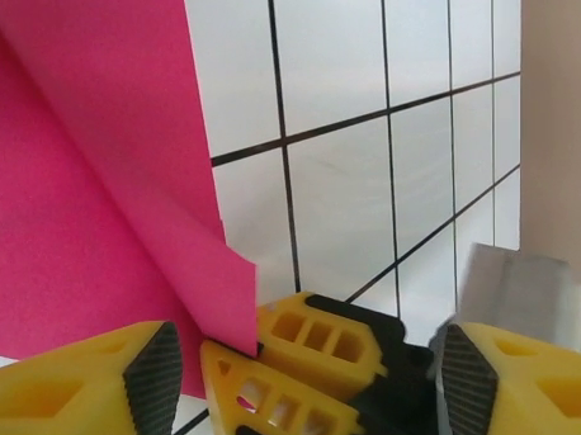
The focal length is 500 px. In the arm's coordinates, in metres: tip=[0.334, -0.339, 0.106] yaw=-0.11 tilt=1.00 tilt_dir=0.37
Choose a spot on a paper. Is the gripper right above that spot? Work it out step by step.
Paper: at (60, 201)
Spot straight below the gripper: (56, 265)
Offset right in the picture ≈ 0.001 m
Offset up in the picture ≈ 0.019 m
Picture right, in the arm's axes = (cos(yaw), sin(yaw)) = (cos(-0.11), sin(-0.11)) = (0.994, -0.110)
Picture up, in the arm's axes = (-sin(yaw), cos(yaw)) = (0.110, 0.994)
Move = offset right × picture right + offset up × picture up = 0.001 × (0.994, -0.110) + 0.019 × (0.110, 0.994) = (0.003, 0.019) m
Target = tip + move = (0.334, -0.339) + (0.003, 0.019) = (0.337, -0.320) m
Distance to move = √(0.003² + 0.019²) = 0.019 m
Lined up (within 0.02 m)? 0.019 < 0.02, so yes
